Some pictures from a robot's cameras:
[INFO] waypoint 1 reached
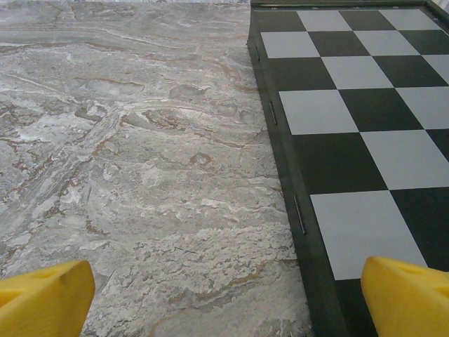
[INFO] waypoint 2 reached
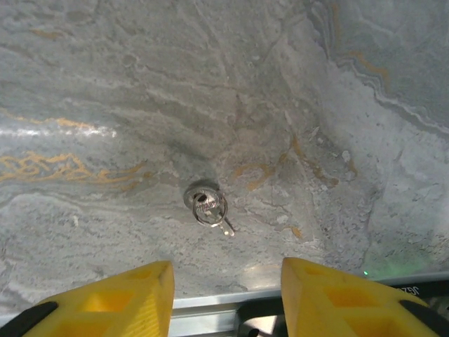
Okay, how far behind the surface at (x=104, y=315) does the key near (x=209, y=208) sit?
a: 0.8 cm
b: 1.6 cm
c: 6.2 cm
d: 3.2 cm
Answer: c
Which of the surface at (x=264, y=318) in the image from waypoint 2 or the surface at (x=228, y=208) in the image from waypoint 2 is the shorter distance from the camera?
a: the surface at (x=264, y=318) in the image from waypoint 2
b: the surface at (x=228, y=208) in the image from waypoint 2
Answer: b
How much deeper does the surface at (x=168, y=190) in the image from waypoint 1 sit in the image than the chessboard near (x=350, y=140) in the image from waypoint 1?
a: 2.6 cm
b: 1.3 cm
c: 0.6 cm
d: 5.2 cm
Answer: a
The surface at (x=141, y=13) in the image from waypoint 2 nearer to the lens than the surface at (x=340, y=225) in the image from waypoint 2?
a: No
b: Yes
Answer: b
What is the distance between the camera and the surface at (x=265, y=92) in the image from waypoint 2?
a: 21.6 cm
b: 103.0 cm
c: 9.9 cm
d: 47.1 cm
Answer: c
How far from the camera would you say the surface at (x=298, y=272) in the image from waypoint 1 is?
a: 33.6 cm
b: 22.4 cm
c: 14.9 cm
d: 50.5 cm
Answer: c
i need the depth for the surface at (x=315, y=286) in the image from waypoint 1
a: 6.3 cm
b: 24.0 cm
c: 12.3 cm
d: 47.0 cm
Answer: c
